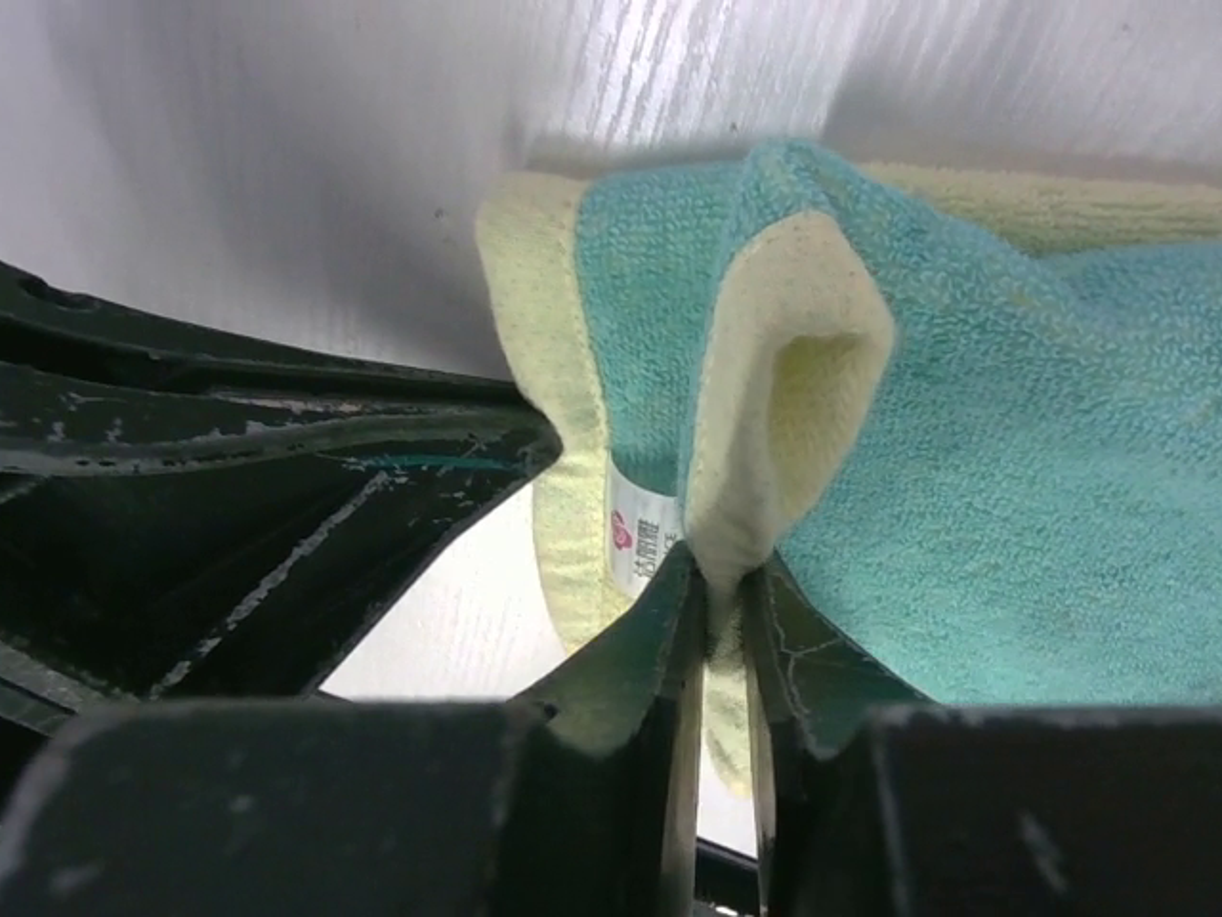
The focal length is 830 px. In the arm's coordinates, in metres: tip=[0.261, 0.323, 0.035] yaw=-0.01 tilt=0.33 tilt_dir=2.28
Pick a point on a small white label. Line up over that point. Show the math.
Small white label: at (638, 537)
Going straight down, the gripper lands at: (722, 554)
Error right in the picture ≈ -0.019 m
Error up in the picture ≈ -0.007 m (measured in the arm's xy plane; from this camera angle, the point appears above the landing spot)
Picture right, in the arm's axes = (cos(yaw), sin(yaw)) = (cos(-0.01), sin(-0.01)) = (1.000, -0.010)
Picture up, in the arm's axes = (-sin(yaw), cos(yaw)) = (0.010, 1.000)
Move = error right × picture right + error up × picture up = -0.019 × (1.000, -0.010) + (-0.007) × (0.010, 1.000) = (-0.019, -0.007) m
Target = tip + move = (0.261, 0.323) + (-0.019, -0.007) = (0.242, 0.316) m
Distance to move = √((-0.019)² + (-0.007)²) = 0.02025 m
Lined up to begin with (within 0.02 m)? 0.02025 ≥ 0.02, so no
